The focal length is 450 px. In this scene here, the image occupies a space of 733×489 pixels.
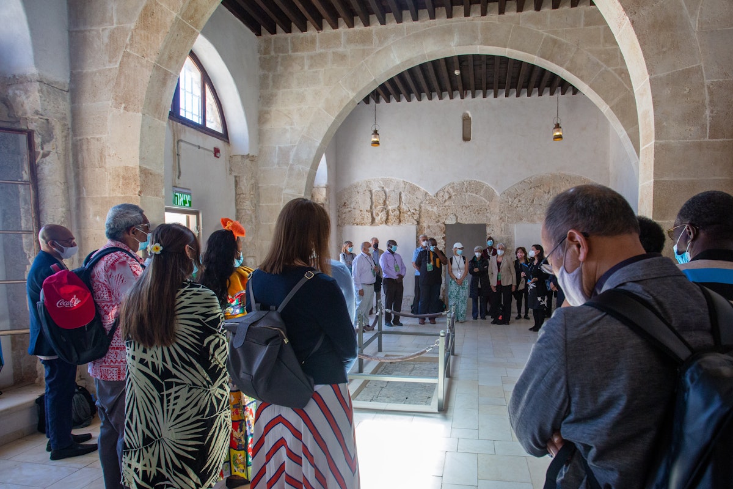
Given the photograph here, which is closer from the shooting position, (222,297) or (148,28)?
(222,297)

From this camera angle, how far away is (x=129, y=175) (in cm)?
372

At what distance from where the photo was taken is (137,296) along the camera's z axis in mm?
1912

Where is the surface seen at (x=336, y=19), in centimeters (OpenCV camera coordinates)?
(-47, -346, 699)

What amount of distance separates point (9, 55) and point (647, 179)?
5049 mm

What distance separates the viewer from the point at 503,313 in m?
8.81

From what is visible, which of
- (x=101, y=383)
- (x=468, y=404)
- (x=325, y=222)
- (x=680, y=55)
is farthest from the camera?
(x=468, y=404)

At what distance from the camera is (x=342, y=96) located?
708 centimetres

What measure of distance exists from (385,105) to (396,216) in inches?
108

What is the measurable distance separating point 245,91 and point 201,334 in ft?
19.3

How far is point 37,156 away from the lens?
12.1 feet

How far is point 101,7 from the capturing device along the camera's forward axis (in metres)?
3.79

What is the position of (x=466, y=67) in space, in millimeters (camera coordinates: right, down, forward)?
(1996, -3534, 9078)

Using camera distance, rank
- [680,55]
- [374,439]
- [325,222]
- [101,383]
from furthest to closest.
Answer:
1. [374,439]
2. [680,55]
3. [101,383]
4. [325,222]

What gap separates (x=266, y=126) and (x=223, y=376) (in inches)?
233

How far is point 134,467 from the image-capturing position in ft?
6.30

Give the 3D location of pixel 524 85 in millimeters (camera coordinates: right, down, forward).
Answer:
(3446, -3472, 9914)

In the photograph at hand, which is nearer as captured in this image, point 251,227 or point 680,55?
point 680,55

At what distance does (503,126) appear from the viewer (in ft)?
34.8

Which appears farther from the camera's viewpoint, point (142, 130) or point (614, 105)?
point (614, 105)

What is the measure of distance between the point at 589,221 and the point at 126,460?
2.03 metres

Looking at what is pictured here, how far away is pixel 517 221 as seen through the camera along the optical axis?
10500 millimetres

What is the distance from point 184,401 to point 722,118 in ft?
11.8
